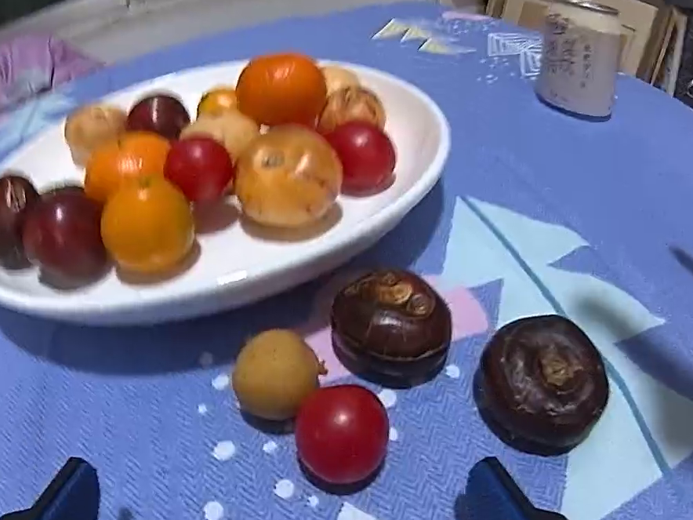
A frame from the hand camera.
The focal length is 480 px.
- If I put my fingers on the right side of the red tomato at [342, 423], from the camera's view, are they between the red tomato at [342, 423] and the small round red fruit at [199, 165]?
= no
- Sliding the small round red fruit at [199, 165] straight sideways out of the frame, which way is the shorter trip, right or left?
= left
